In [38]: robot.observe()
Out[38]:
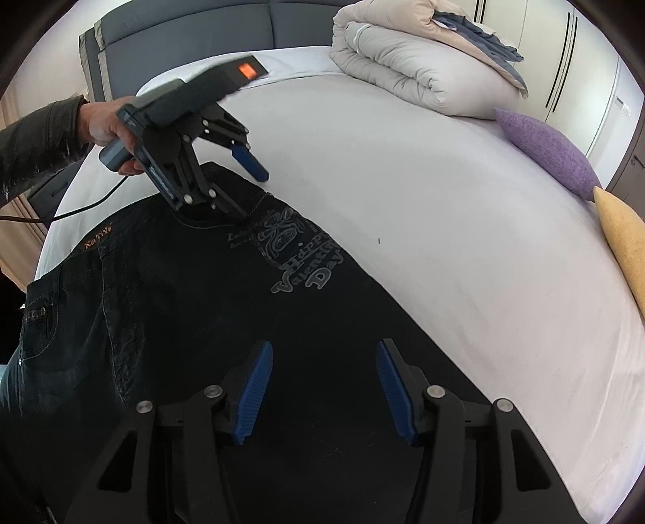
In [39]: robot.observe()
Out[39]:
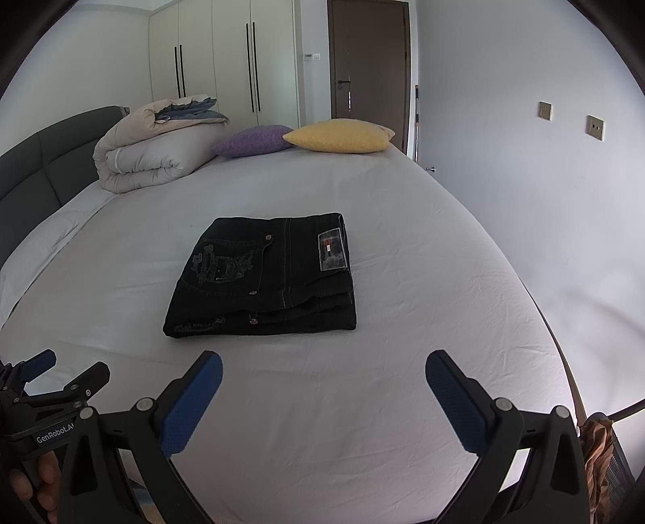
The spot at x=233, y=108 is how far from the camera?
The depth is 199.9 cm.
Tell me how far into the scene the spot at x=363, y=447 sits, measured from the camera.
It's about 16.5 cm away.
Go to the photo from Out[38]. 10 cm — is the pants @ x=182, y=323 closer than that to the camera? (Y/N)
N
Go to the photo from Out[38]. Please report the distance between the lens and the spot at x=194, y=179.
Roughly 13.8 cm from the viewpoint.
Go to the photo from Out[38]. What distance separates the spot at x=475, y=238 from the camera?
About 22.3 cm.
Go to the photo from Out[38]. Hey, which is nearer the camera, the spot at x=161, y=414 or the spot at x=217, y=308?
The spot at x=161, y=414 is in front.
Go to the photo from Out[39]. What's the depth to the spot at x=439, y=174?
About 197.5 cm from the camera.
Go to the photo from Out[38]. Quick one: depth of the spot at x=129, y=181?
Looks like 29.8 cm.
